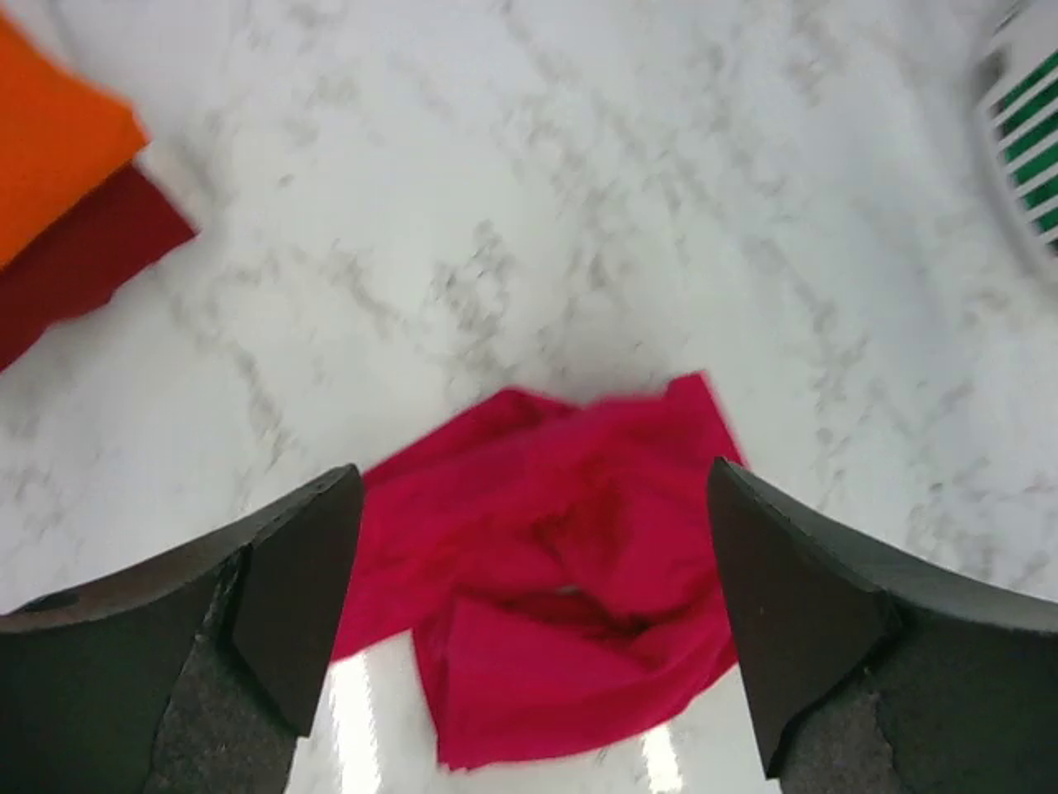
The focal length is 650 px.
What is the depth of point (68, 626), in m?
0.061
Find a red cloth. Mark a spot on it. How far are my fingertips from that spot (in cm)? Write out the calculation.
Where the fingertips would meet: at (531, 480), depth ≈ 14.9 cm
Red cloth: at (538, 541), depth ≈ 40.5 cm
Ahead = object depth − fingertip depth = 40.5 − 14.9 = 25.6 cm
Right of the fingertips ≈ 0.1 cm
Down from the fingertips ≈ 7.0 cm
Straight-line distance = √(ahead² + right² + down²) = √(25.6² + 0.1² + 7.0²) = 26.5 cm
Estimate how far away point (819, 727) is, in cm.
9.1
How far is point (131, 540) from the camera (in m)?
0.413
